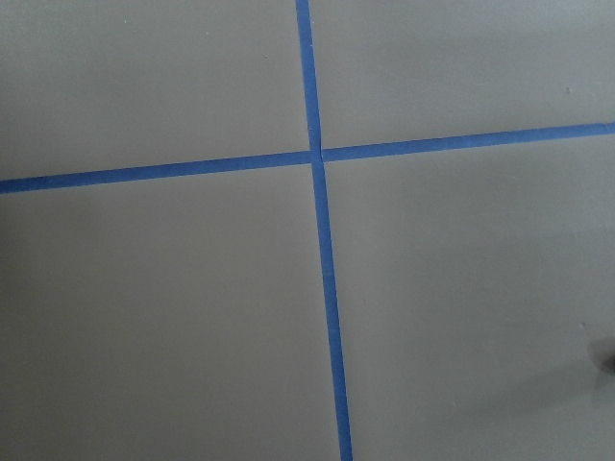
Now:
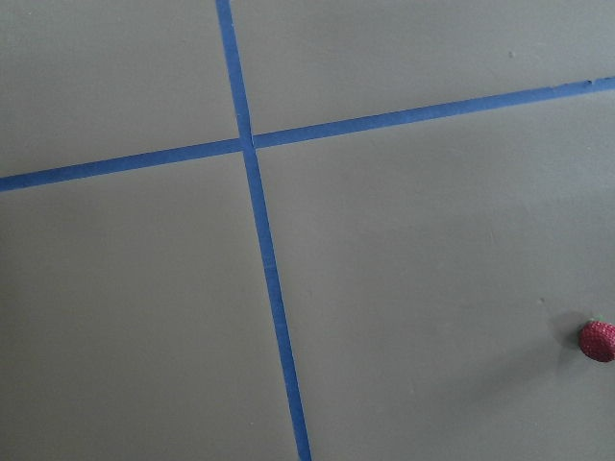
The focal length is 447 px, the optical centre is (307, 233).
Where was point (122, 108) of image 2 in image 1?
[203, 115]
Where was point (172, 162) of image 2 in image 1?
[245, 169]
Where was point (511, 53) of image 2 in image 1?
[569, 89]
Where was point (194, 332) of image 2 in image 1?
[252, 332]
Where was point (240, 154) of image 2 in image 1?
[309, 166]
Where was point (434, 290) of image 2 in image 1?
[482, 308]
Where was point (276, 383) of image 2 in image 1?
[325, 386]
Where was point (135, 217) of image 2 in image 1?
[206, 218]
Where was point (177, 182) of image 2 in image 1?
[248, 188]
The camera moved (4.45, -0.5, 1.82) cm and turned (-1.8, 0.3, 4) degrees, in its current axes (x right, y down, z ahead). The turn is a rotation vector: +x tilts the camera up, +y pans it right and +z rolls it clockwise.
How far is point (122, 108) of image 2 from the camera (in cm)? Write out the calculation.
Same point in image 1: (203, 115)
Lens distortion: small
Corrected for the turn = (203, 115) rotated by (1.8, -0.3, -4) degrees = (191, 107)
Disparity in x = 191 − 122 = 69 px
Pixels from centre = 191 − 307 = -116 px
Depth = (focal length × move right − pixels from centre × move ahead) / disparity = (447 × 4.45 − (-116) × 1.82) / 69 = (1989.15 − (-211.12)) / 69 = 2200.27 / 69 = 31.9 cm
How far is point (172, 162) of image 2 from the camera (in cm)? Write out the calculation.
Same point in image 1: (245, 169)
Lens distortion: small
Corrected for the turn = (245, 169) rotated by (1.8, -0.3, -4) degrees = (237, 159)
Disparity in x = 237 − 172 = 65 px
Pixels from centre = 237 − 307 = -70 px
Depth = (focal length × move right − pixels from centre × move ahead) / disparity = (447 × 4.45 − (-70) × 1.82) / 65 = (1989.15 − (-127.4)) / 65 = 2116.55 / 65 = 32.6 cm
